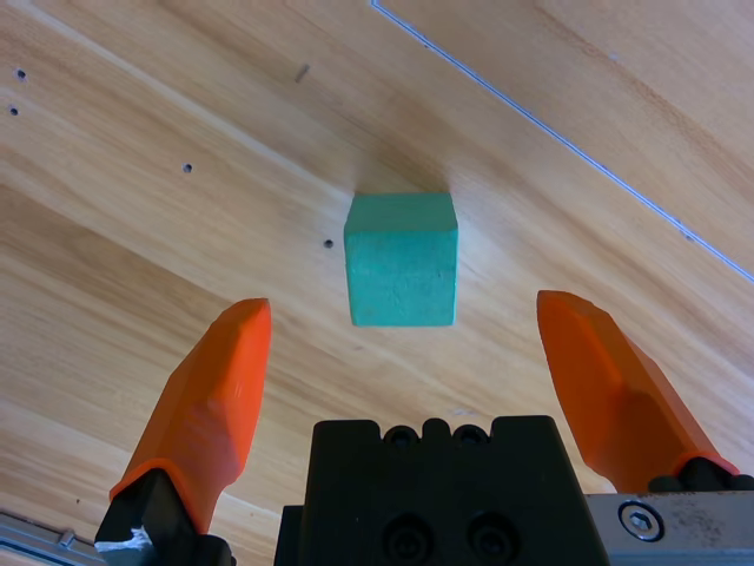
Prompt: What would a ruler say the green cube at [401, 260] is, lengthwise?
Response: 55 millimetres

